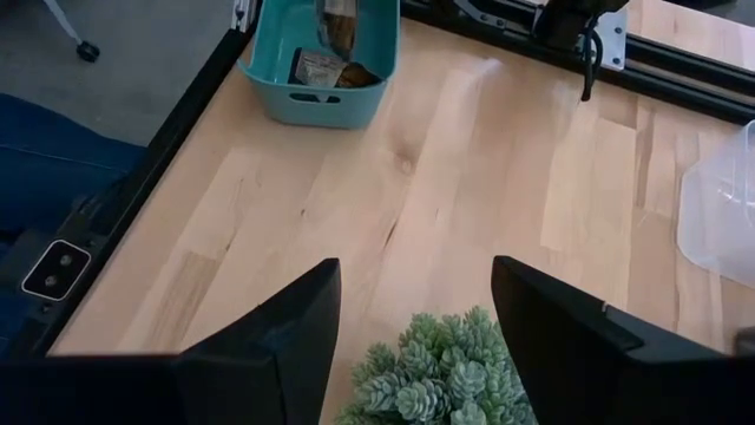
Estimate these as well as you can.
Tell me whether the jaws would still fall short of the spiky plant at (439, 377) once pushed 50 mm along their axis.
yes
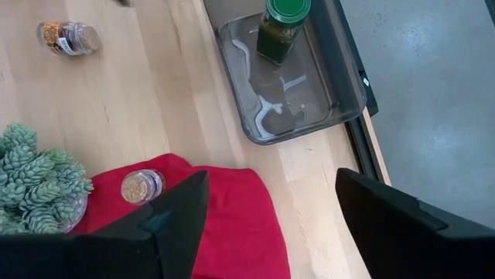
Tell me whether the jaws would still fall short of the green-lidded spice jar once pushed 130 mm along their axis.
yes
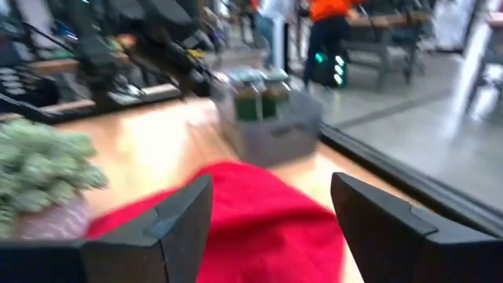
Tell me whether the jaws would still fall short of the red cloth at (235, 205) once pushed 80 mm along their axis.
yes
